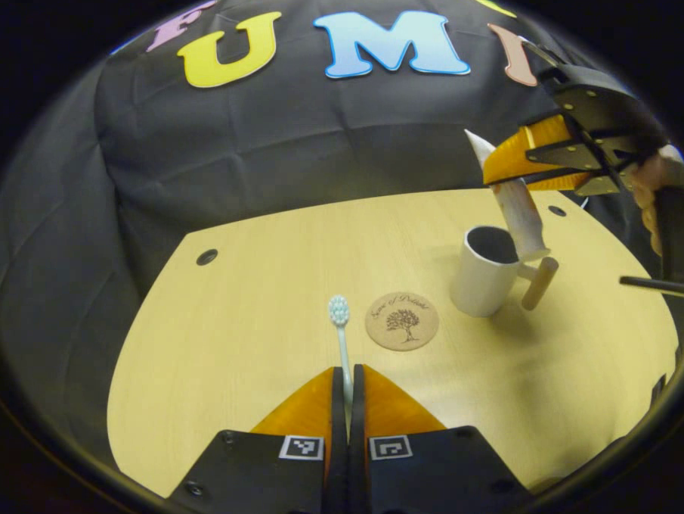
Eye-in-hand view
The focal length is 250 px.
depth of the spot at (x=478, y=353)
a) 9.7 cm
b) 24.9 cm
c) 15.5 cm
b
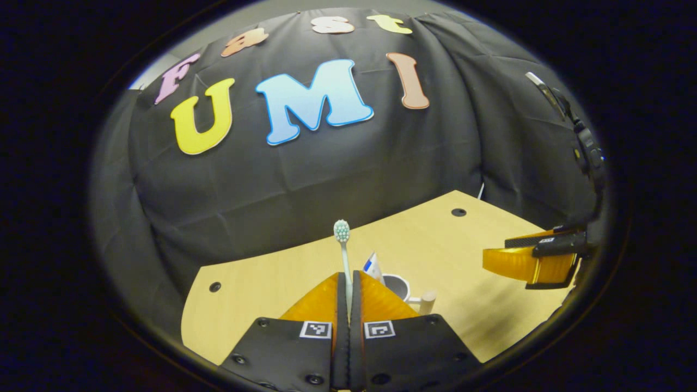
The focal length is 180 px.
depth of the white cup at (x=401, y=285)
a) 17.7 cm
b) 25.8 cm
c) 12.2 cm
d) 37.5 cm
b
